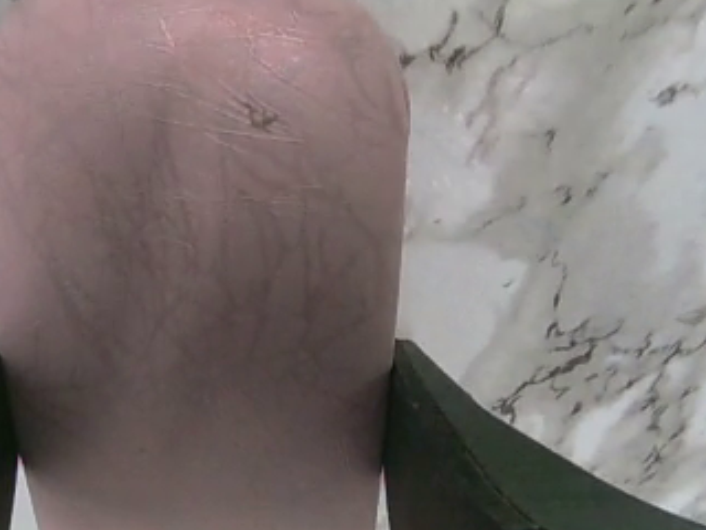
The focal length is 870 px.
So how far away from us is the point at <111, 73> in this picture? A rough figure will do. Tell me briefly.
The point at <111, 73> sits 102mm from the camera.
the depth at the point at <102, 142>? A rough figure will do. Tell me briefly.
The camera is separated from the point at <102, 142> by 104mm.
The point at <239, 257> — depth? A rough figure will do. Tell me briefly.
In camera coordinates, the point at <239, 257> has a depth of 113mm.
